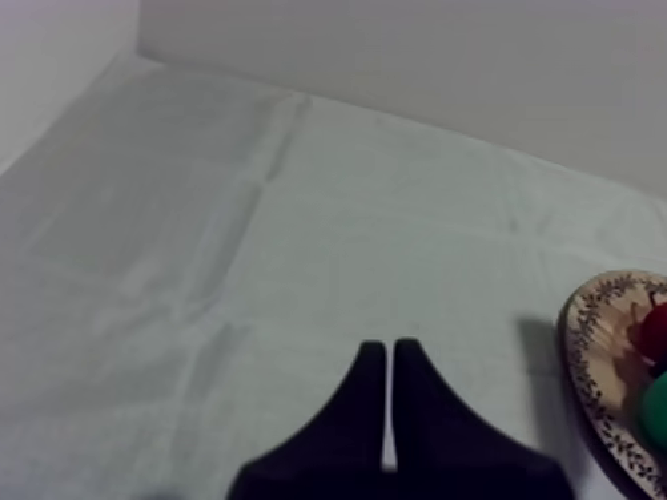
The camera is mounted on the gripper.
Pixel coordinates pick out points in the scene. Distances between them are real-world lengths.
Straight-line distance, the point at x=28, y=438 to the point at x=157, y=185: 25.9 cm.
As the crow flies, the point at x=192, y=197 to the point at x=268, y=99 is 22.1 cm.
The point at x=268, y=99 is at a depth of 61.2 cm.
From the lens, the point at x=107, y=299 is about 34.3 cm away.
The z-distance from the camera to the point at x=361, y=262 is 43.1 cm.
